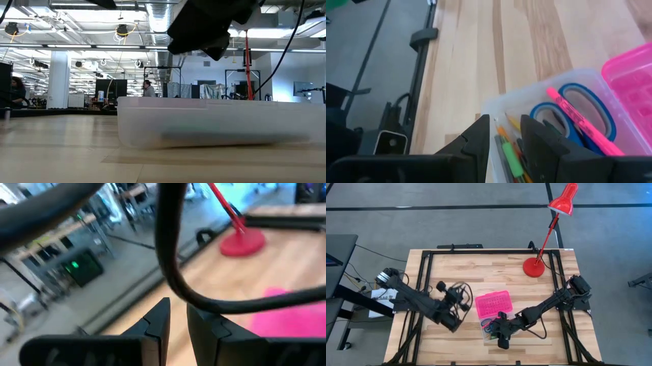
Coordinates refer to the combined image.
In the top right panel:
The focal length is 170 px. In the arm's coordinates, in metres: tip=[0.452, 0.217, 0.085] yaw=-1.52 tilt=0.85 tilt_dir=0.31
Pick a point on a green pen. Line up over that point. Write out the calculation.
Green pen: pixel (510, 157)
Where the gripper would land: (521, 144)
Gap right in the picture ≈ -0.012 m
Gap up in the picture ≈ -0.016 m
Picture right, in the arm's axes = (cos(yaw), sin(yaw)) = (cos(-1.52), sin(-1.52)) = (0.051, -0.999)
Picture up, in the arm's axes = (-sin(yaw), cos(yaw)) = (0.999, 0.051)
Move = gap right * picture right + gap up * picture up = -0.012 * (0.051, -0.999) + (-0.016) * (0.999, 0.051) = (-0.017, 0.011) m
New position = tip + move = (0.452, 0.217) + (-0.017, 0.011) = (0.435, 0.228) m
Length of the move = sqrt((-0.017)^2 + 0.011^2) = 0.02025 m
Lined up already (within 0.02 m)? 0.02025 >= 0.02, so no
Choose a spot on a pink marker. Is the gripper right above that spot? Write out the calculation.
Pink marker: pixel (578, 122)
Where the gripper would land: (521, 144)
Gap right in the picture ≈ 0.060 m
Gap up in the picture ≈ 0.014 m
Picture right, in the arm's axes = (cos(yaw), sin(yaw)) = (cos(-1.52), sin(-1.52)) = (0.051, -0.999)
Picture up, in the arm's axes = (-sin(yaw), cos(yaw)) = (0.999, 0.051)
Move = gap right * picture right + gap up * picture up = 0.060 * (0.051, -0.999) + 0.014 * (0.999, 0.051) = (0.017, -0.059) m
New position = tip + move = (0.452, 0.217) + (0.017, -0.059) = (0.469, 0.158) m
Length of the move = sqrt(0.017^2 + (-0.059)^2) = 0.061 m
Lined up (within 0.02 m)? 0.061 >= 0.02, so no
